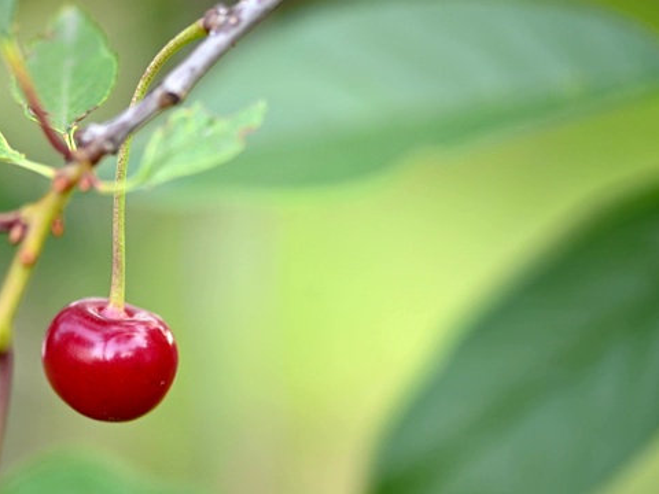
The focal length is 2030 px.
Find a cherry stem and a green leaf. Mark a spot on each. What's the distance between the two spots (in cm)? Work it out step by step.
Cherry stem: pixel (122, 169), depth ≈ 28.3 cm
Green leaf: pixel (195, 143), depth ≈ 28.8 cm
Difference across the image ≈ 1.1 cm
Depth difference = 28.8 − 28.3 = 0.5 cm
Total distance = √(difference across the image² + depth difference²) = √(1.1² + 0.5²) = 1.2 cm
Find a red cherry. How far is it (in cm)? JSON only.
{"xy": [109, 360], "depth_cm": 29.3}
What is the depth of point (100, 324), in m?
0.296
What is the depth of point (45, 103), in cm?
27.9
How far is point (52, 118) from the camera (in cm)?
27.9
